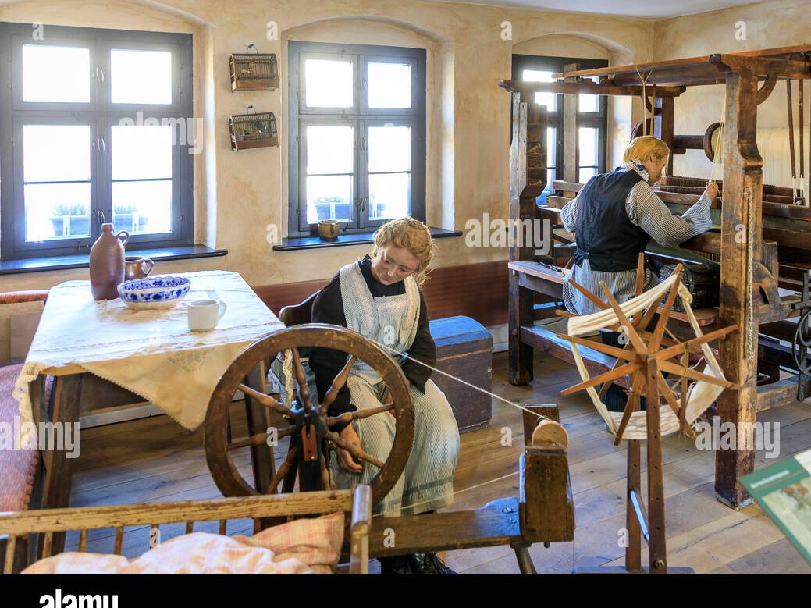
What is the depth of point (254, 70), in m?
5.184
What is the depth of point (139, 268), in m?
3.703
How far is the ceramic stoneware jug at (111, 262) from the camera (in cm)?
358.4
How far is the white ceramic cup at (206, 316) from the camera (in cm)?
307.2
